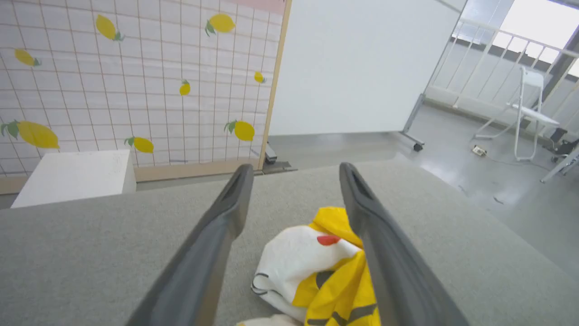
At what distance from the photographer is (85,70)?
541mm

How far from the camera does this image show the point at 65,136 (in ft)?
1.967

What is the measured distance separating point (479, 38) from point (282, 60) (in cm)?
234.6

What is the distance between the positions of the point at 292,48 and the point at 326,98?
1.053ft

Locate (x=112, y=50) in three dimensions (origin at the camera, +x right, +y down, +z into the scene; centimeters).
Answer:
(-44.3, -26.6, 54.5)

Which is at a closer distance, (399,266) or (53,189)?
(399,266)

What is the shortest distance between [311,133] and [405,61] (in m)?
0.659

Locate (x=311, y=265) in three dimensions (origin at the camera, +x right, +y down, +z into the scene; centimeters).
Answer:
(2.1, 9.6, 19.2)

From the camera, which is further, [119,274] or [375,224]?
[119,274]

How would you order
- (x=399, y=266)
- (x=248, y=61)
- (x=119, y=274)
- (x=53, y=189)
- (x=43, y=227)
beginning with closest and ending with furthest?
(x=399, y=266) → (x=119, y=274) → (x=43, y=227) → (x=53, y=189) → (x=248, y=61)

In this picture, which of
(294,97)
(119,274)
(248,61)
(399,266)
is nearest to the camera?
(399,266)

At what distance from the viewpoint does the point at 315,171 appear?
44.1 centimetres

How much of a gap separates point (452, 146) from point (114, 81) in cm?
211.6

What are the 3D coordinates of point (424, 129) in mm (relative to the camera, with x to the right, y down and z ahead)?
(1203, -227, 1929)

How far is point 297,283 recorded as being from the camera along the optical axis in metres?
0.200

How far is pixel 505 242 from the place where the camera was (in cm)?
36.9

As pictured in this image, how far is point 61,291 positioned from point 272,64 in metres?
0.724

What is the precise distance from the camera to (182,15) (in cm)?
57.0

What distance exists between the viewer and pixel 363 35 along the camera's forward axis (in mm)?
1027

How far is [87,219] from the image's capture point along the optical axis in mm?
249

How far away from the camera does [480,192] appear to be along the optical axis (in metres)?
1.224

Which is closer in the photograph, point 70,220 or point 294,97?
point 70,220

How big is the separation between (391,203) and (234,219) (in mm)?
373
